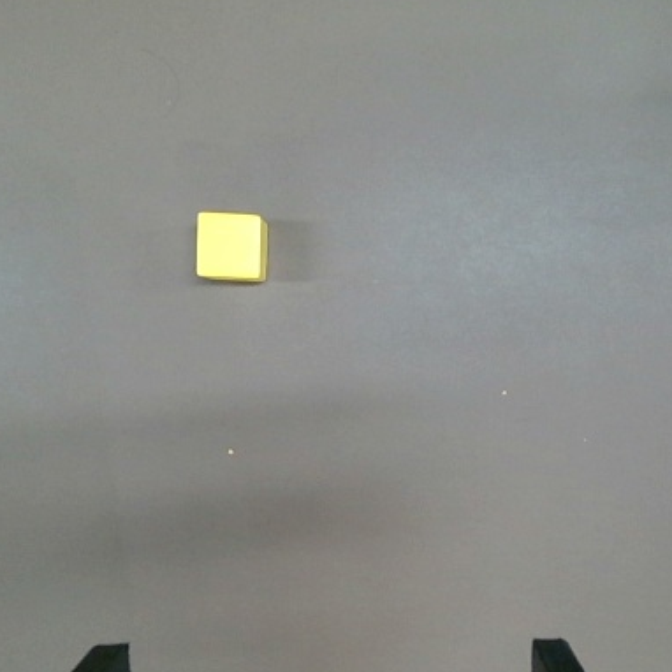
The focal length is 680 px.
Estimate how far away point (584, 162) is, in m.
0.563
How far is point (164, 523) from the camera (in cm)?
61.7
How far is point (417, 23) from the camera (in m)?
0.552
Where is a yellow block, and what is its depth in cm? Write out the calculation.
Position in the image: (233, 248)
Opposite edges: (196, 246), (269, 249)
Apparent span = sqrt((269 - 196)^2 + (249 - 246)^2) = 73 px
Real span ≈ 5.6 cm
Depth = focal length * real span / apparent span = 680 * 5.6 / 73 = 52.2 cm
